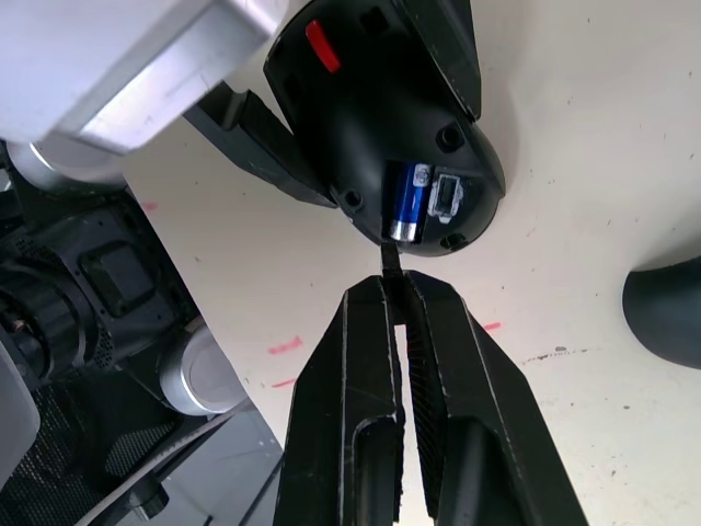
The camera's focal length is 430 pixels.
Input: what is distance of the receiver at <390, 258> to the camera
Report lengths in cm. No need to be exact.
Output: The z-distance from the camera to the receiver at <390, 258> is 12 cm.
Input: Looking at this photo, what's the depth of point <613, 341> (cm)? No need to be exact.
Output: The range from the camera to point <613, 341> is 18 cm.
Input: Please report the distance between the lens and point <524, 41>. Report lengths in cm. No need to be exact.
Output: Point <524, 41> lies at roughly 15 cm from the camera.
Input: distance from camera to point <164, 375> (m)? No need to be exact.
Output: From where the picture was taken, point <164, 375> is about 0.39 m away.
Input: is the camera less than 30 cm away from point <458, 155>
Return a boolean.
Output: True
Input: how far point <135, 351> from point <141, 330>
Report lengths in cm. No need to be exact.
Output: Between point <135, 351> and point <141, 330>, the distance is 2 cm.
